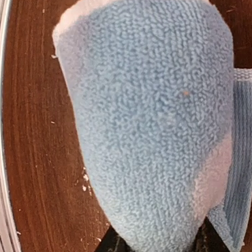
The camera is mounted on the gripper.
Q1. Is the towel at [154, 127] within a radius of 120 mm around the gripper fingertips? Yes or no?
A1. Yes

